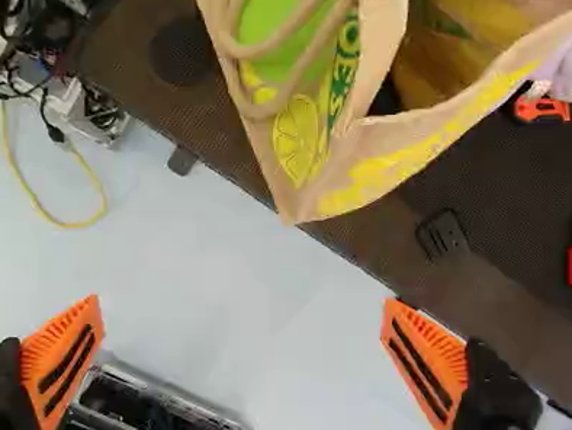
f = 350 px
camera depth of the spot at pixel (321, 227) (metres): 0.51
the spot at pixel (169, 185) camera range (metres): 1.06
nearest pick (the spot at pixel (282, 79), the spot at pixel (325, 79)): spot at pixel (325, 79)
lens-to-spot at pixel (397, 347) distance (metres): 0.17
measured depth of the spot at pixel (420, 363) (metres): 0.15
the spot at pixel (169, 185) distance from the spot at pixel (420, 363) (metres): 1.02
